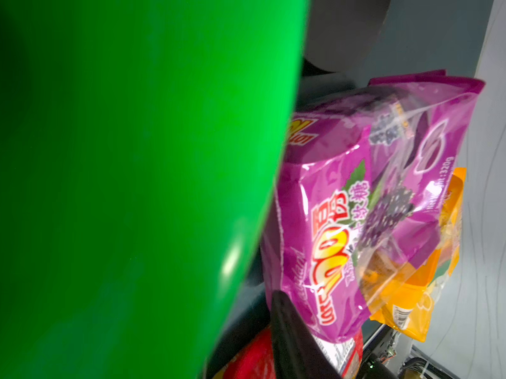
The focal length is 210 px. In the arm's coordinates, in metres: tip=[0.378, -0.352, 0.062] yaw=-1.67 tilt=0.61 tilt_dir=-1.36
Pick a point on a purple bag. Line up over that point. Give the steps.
Purple bag: pixel (367, 167)
Where the gripper would land: (242, 305)
Error right in the image ~ 0.058 m
Error up in the image ~ 0.054 m
Image right, in the arm's axes = (cos(yaw), sin(yaw)) = (cos(-1.67), sin(-1.67)) = (-0.099, -0.995)
Image up, in the arm's axes = (-sin(yaw), cos(yaw)) = (0.995, -0.099)
Move = error right * image right + error up * image up = 0.058 * (-0.099, -0.995) + 0.054 * (0.995, -0.099) = (0.048, -0.063) m
Goal = tip + move = (0.378, -0.352) + (0.048, -0.063) = (0.426, -0.415) m
Length of the move = sqrt(0.048**2 + (-0.063)**2) = 0.079 m
Lined up already (within 0.02 m)? 0.079 >= 0.02, so no
